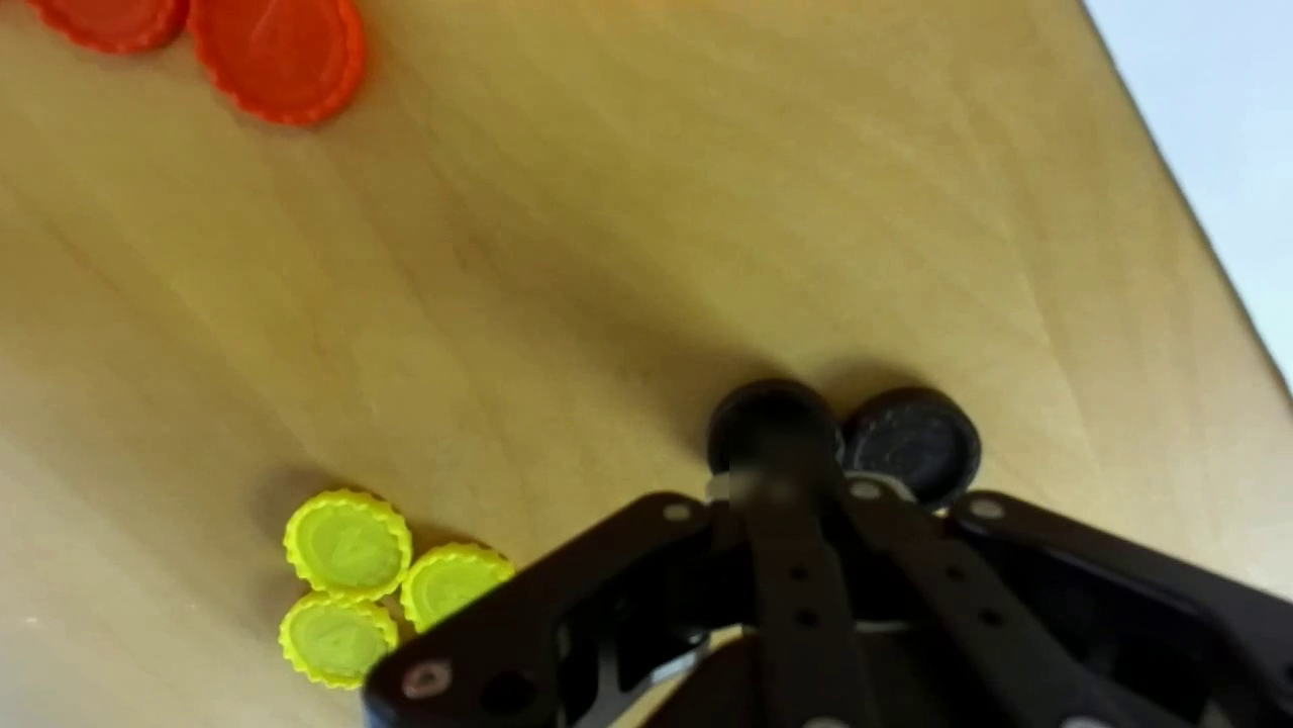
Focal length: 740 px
Were the yellow disc @ <347, 539> swapped with the black disc @ <909, 431>, would the yellow disc @ <347, 539> move toward the right side of the frame? Answer in JSON.
Answer: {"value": "yes"}
The arm must reach the yellow circle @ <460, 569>, starting from the black disc @ <909, 431>; which direction across the image is that, left or right? Answer in JSON.
Answer: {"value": "left"}
If a waterline drawn on the image rose steadily from its bottom edge, which of the yellow circle or the black disc @ <909, 431> would it reach first? Answer in JSON.
Answer: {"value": "the yellow circle"}
